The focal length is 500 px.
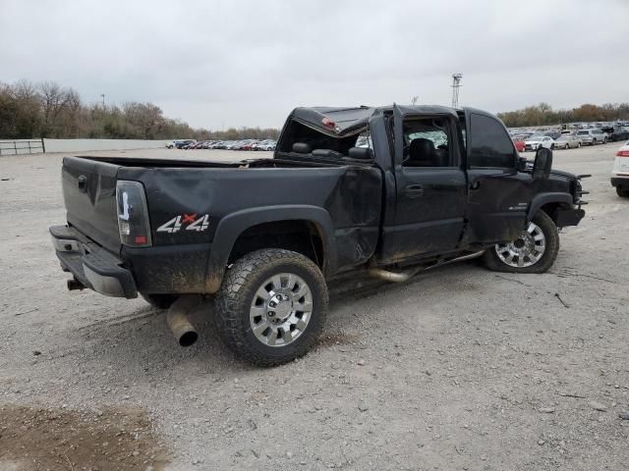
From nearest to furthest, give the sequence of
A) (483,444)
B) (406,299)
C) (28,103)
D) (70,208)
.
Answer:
1. (483,444)
2. (70,208)
3. (406,299)
4. (28,103)

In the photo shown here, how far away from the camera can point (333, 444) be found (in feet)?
9.23

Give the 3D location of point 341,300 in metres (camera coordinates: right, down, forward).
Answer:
(0.27, 0.66, 5.04)

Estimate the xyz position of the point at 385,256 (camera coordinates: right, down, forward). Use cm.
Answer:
(63, 19, 439)

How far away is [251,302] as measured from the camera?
3457 millimetres

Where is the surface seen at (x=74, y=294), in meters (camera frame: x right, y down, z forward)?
(-2.54, 0.63, 5.25)

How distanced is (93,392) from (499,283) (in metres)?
4.22

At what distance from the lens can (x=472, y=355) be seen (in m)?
3.83

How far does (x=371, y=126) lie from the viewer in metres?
4.34

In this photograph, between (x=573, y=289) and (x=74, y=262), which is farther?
(x=573, y=289)

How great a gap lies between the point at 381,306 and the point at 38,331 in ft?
10.3

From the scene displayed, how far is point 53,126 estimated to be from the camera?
67.9m

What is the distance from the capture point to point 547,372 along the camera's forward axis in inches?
140

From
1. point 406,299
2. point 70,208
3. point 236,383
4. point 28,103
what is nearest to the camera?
point 236,383

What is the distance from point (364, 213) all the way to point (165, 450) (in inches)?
90.0

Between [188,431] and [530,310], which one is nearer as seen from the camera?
[188,431]

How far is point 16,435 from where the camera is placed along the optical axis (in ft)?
9.50

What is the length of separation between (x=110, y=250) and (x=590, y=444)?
3209 millimetres

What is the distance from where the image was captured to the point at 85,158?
4.25 meters

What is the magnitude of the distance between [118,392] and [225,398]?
2.49 ft

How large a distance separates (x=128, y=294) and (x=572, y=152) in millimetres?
41935

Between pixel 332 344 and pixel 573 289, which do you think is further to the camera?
pixel 573 289

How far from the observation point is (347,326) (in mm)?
4430
